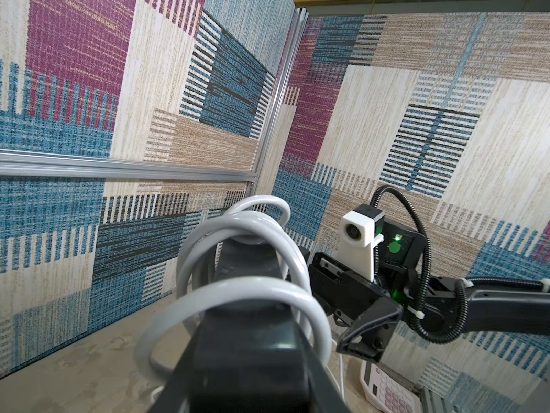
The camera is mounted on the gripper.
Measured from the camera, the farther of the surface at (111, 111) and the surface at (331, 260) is the surface at (111, 111).
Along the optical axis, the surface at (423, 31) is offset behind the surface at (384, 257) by 14 inches.
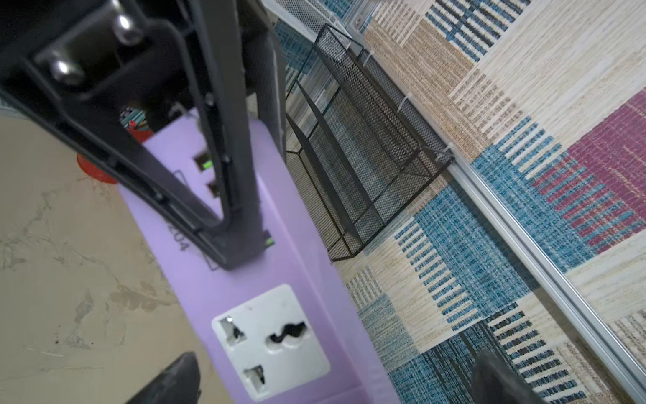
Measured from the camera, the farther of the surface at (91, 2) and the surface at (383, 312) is the surface at (383, 312).
